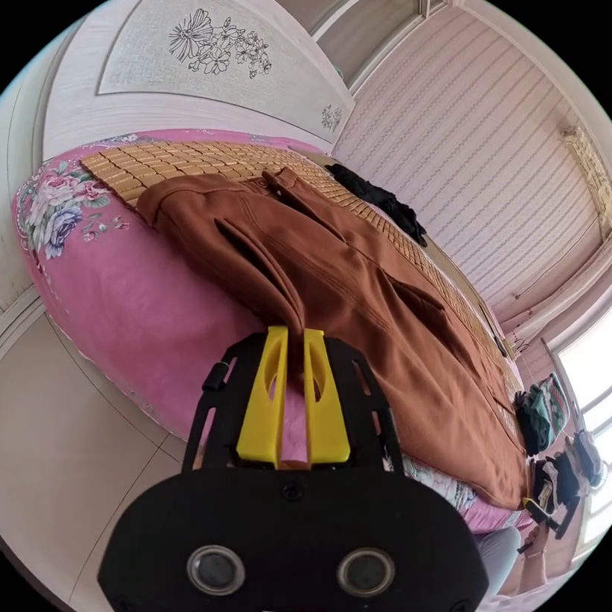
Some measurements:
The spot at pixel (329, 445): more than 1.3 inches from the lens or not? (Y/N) Y
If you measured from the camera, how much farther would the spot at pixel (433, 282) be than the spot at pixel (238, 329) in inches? Roughly 21.0 inches farther from the camera.
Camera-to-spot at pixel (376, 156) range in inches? 62.8 inches or so.
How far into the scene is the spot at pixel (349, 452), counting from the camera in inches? Maybe 2.3 inches.
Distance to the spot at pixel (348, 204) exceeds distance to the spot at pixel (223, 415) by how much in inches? About 23.8 inches further away.
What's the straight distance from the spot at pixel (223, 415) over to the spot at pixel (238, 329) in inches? Best guess: 4.4 inches.
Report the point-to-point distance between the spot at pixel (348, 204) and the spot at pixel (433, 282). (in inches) It comes to 16.4 inches.
